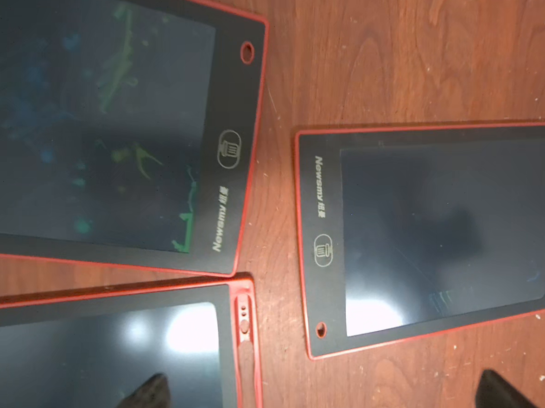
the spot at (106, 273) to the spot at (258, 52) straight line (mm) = 146
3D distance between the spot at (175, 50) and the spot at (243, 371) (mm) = 186
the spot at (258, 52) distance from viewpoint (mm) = 183
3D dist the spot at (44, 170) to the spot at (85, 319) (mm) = 80
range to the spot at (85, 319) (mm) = 198
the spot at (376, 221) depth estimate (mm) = 199
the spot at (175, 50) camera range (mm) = 181
